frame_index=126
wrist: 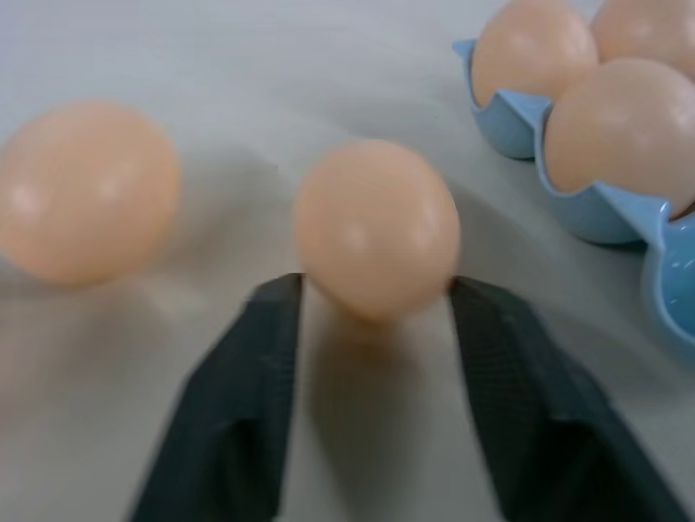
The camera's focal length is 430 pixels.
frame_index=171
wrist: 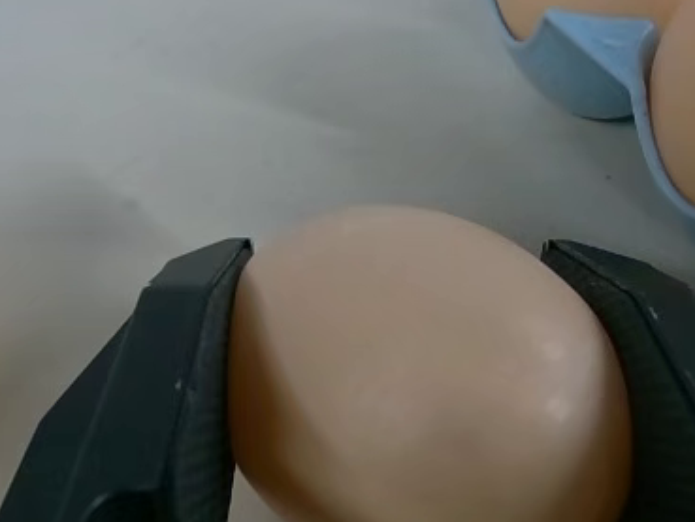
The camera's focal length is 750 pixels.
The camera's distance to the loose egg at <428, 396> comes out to seven centimetres.
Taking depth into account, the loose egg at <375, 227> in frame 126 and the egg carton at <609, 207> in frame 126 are seven centimetres apart.
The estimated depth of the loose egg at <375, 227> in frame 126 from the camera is nine centimetres.
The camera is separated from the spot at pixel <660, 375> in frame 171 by seven centimetres.
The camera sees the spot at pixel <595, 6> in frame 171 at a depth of thirteen centimetres.
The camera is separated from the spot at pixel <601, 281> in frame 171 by eight centimetres.
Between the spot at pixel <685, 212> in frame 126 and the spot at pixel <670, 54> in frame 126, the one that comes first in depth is the spot at pixel <685, 212> in frame 126.
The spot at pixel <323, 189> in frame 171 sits fourteen centimetres from the camera.
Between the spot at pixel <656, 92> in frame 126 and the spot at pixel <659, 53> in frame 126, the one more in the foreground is the spot at pixel <656, 92> in frame 126.
